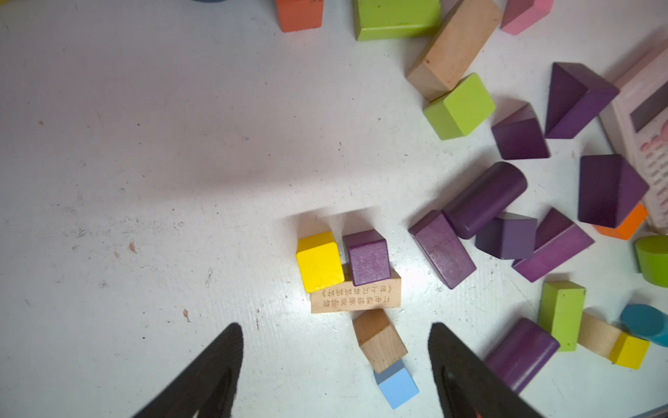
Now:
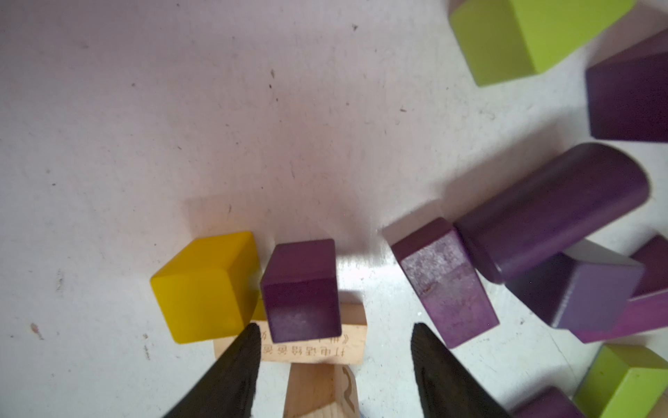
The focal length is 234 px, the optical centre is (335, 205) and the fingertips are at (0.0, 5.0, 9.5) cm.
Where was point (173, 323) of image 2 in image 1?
[307, 279]
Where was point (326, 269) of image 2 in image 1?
[381, 238]
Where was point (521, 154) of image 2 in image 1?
[469, 171]
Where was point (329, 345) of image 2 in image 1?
[380, 294]
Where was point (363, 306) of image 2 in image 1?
[396, 271]
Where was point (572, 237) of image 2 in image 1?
[499, 208]
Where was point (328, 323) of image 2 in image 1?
[384, 269]
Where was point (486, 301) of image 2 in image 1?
[467, 255]
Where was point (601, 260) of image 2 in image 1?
[515, 218]
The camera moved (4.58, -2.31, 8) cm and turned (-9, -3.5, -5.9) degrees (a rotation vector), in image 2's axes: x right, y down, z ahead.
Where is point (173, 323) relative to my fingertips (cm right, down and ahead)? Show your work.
In image 1: (307, 279)
Lens distortion: small
With the camera's turn undone = (307, 279) rotated by (9, 3.5, 5.9) degrees = (317, 238)
Parallax in x = 317 − 173 = 144 px
Pixels from centre = 317 − 335 = -18 px
Depth = (focal length × move right − pixels from centre × move ahead) ÷ parallax = (234 × 4.58 − (-18) × 8) ÷ 144 = (1071.72 − (-144)) ÷ 144 = 1215.72 ÷ 144 = 8.4 cm
Right of the camera ≈ -5.8 cm
Down from the camera ≈ 4.0 cm
Offset = (right, down, depth) − fingertips = (-5.8, 4.0, 8.4) − (0.0, 5.0, 9.5) = (-5.8, -1.0, -1.1) cm
Between the fingers? no
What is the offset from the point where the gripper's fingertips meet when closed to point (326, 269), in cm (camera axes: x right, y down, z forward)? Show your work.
In image 1: (381, 238)
Lens distortion: small
With the camera's turn undone = (381, 238) rotated by (9, 3.5, 5.9) degrees = (394, 207)
Parallax in x = 394 − 326 = 68 px
Pixels from centre = 394 − 335 = 59 px
Depth = (focal length × move right − pixels from centre × move ahead) ÷ parallax = (234 × 4.58 − 59 × 8) ÷ 68 = (1071.72 − 472) ÷ 68 = 599.72 ÷ 68 = 8.8 cm
Right of the camera ≈ -0.3 cm
Down from the camera ≈ 2.2 cm
Offset = (right, down, depth) − fingertips = (-0.3, 2.2, 8.8) − (0.0, 5.0, 9.5) = (-0.3, -2.8, -0.7) cm
Between the fingers? no
